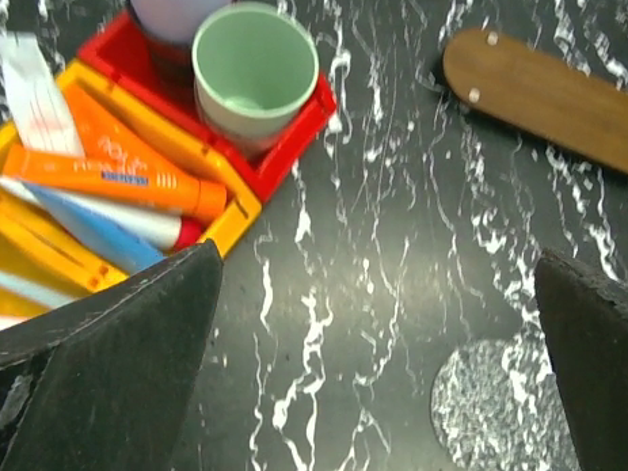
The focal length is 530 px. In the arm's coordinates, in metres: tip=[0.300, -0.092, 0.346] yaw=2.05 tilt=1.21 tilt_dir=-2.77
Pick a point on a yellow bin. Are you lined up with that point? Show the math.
Yellow bin: pixel (3, 234)
Spot straight below the gripper: (269, 325)
Gap right in the picture ≈ -0.189 m
Gap up in the picture ≈ 0.051 m
Picture right, in the arm's axes = (cos(yaw), sin(yaw)) = (cos(2.05), sin(2.05)) = (-0.461, 0.887)
Picture up, in the arm's axes = (-sin(yaw), cos(yaw)) = (-0.887, -0.461)
Move = gap right × picture right + gap up × picture up = -0.189 × (-0.461, 0.887) + 0.051 × (-0.887, -0.461) = (0.042, -0.191) m
Goal = tip + move = (0.300, -0.092) + (0.042, -0.191) = (0.342, -0.283) m
Distance to move = √(0.042² + (-0.191)²) = 0.196 m
Lined up (within 0.02 m)? 0.196 ≥ 0.02, so no
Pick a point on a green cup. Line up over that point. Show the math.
Green cup: pixel (252, 52)
Spot straight below the gripper: (269, 325)
Gap right in the picture ≈ -0.036 m
Gap up in the picture ≈ 0.202 m
Picture right, in the arm's axes = (cos(yaw), sin(yaw)) = (cos(2.05), sin(2.05)) = (-0.461, 0.887)
Picture up, in the arm's axes = (-sin(yaw), cos(yaw)) = (-0.887, -0.461)
Move = gap right × picture right + gap up × picture up = -0.036 × (-0.461, 0.887) + 0.202 × (-0.887, -0.461) = (-0.163, -0.125) m
Goal = tip + move = (0.300, -0.092) + (-0.163, -0.125) = (0.137, -0.217) m
Distance to move = √((-0.163)² + (-0.125)²) = 0.205 m
Lined up to begin with (within 0.02 m)? 0.205 ≥ 0.02, so no
